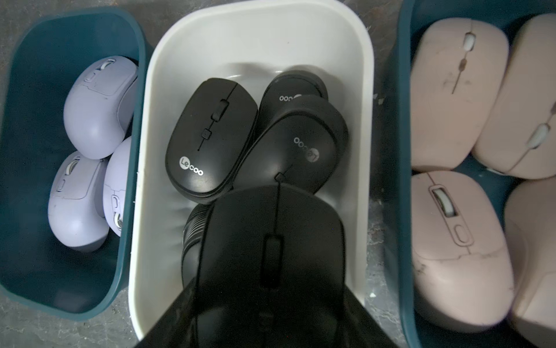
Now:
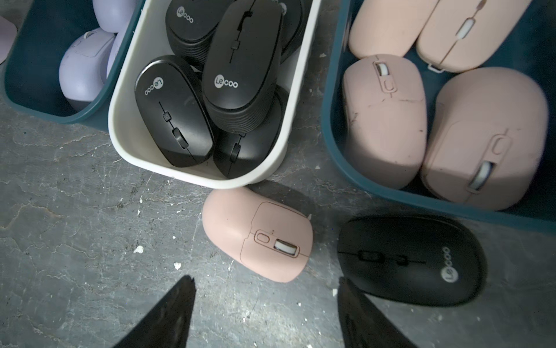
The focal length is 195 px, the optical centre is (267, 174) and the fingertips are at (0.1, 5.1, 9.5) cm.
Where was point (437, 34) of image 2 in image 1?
[502, 142]
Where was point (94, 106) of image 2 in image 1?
[113, 294]
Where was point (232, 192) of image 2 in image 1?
out of view
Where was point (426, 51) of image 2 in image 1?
[487, 158]
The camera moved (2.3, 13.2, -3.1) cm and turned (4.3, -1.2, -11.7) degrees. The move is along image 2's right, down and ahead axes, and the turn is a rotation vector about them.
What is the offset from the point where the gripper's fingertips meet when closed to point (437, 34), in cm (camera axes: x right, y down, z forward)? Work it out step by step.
In image 1: (502, 142)
Lens distortion: small
Corrected for the turn = (502, 142) rotated by (-4.3, 1.2, 11.7) degrees = (512, 206)
Disparity in y = 206 - 34 = 172 px
Pixels from centre = 206 - 174 = 32 px
Depth = (focal length * move down - pixels from centre * move ahead) / disparity = (195 * 13.2 - 32 * (-3.1)) / 172 = (2574 - (-99.2)) / 172 = 2673.2 / 172 = 15.5 cm
Right of the camera ≈ 13.6 cm
Down from the camera ≈ -10.4 cm
Offset = (right, down, depth) - fingertips = (13.6, -10.4, 15.5) - (0.1, 5.1, 9.5) = (13.5, -15.5, 6.0) cm
Between the fingers? no
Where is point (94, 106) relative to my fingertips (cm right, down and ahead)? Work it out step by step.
In image 1: (113, 294)
Lens distortion: small
Corrected for the turn = (113, 294) rotated by (-4.3, 1.2, 11.7) degrees = (90, 278)
Disparity in y = 278 - 106 = 172 px
Pixels from centre = 278 - 174 = 104 px
Depth = (focal length * move down - pixels from centre * move ahead) / disparity = (195 * 13.2 - 104 * (-3.1)) / 172 = (2574 - (-322.4)) / 172 = 2896.4 / 172 = 16.8 cm
Right of the camera ≈ -14.9 cm
Down from the camera ≈ -5.4 cm
Offset = (right, down, depth) - fingertips = (-14.9, -5.4, 16.8) - (0.1, 5.1, 9.5) = (-15.0, -10.5, 7.3) cm
Between the fingers? no
